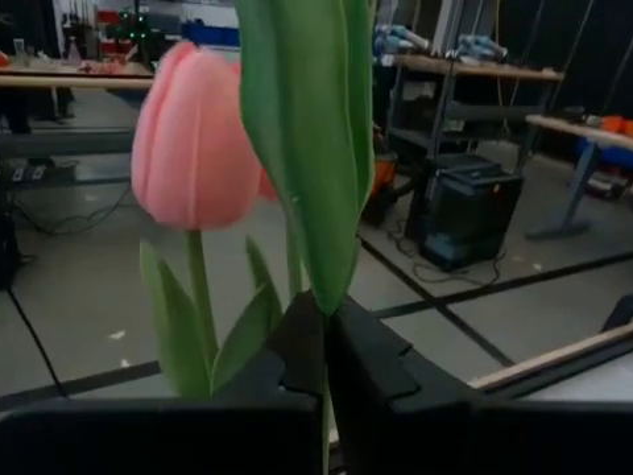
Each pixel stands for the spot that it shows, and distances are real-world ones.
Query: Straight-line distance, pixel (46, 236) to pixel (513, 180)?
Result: ~2.66 metres
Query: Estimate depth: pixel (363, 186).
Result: ~0.09 metres
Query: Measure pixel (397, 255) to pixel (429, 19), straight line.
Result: ~3.27 metres
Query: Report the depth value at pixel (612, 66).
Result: ~4.25 metres
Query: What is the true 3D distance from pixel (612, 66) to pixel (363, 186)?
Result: ~5.29 metres
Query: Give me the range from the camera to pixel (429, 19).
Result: ~4.72 metres
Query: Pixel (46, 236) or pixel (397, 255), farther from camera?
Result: pixel (397, 255)
